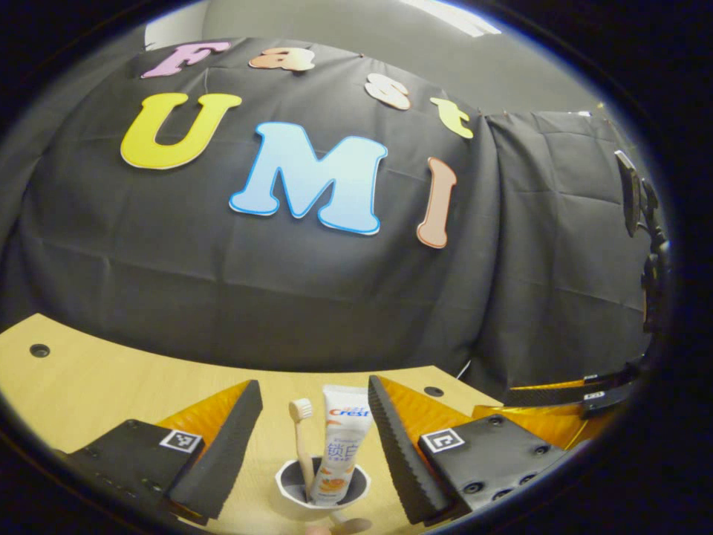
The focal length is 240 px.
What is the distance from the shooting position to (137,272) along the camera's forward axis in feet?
1.36

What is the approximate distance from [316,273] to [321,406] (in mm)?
393

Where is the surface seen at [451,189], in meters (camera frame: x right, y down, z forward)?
(0.385, -0.344, 0.826)

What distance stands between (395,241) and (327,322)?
0.35 m

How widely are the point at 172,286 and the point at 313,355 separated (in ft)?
1.50

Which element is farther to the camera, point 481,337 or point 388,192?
point 481,337

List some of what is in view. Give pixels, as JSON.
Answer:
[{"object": "beige toothbrush", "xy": [302, 442]}, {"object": "white toothpaste tube", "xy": [344, 446]}, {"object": "wooden desktop", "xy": [109, 386]}, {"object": "white cup", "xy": [293, 487]}]

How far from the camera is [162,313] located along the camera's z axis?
17.66 inches

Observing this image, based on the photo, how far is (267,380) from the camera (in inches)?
17.08

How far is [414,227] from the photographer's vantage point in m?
0.76

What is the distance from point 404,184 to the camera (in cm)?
73.5

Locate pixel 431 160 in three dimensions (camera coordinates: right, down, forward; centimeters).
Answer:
(29.8, -45.4, 77.5)

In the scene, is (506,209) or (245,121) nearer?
(245,121)

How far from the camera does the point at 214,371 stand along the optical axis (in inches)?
15.52

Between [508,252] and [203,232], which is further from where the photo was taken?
[508,252]

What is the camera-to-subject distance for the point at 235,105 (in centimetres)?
51.0

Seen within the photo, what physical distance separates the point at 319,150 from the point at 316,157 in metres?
0.03

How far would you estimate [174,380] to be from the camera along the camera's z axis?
0.29 meters
